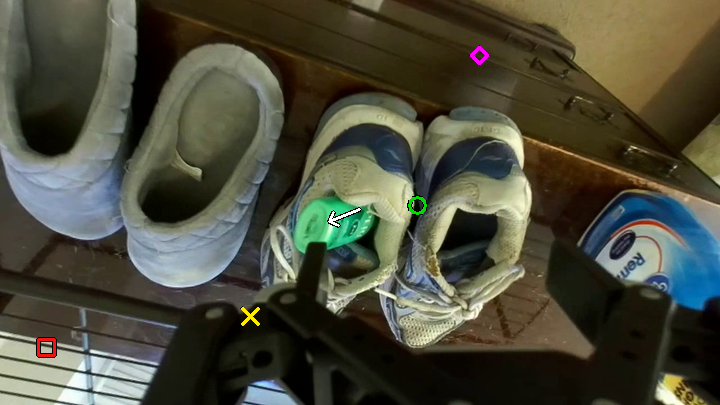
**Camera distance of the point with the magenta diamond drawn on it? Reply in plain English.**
Around 60.3cm.

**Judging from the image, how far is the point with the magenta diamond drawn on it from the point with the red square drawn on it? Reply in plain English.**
Around 72.9cm, point to point.

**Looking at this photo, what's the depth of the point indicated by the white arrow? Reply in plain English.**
I'd say 26.1cm.

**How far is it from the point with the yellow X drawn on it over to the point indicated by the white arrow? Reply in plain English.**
I'd say 14.9cm.

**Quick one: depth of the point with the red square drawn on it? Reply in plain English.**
Looks like 56.1cm.

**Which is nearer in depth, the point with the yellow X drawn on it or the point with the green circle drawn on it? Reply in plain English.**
Pretty sure it's the point with the yellow X drawn on it.

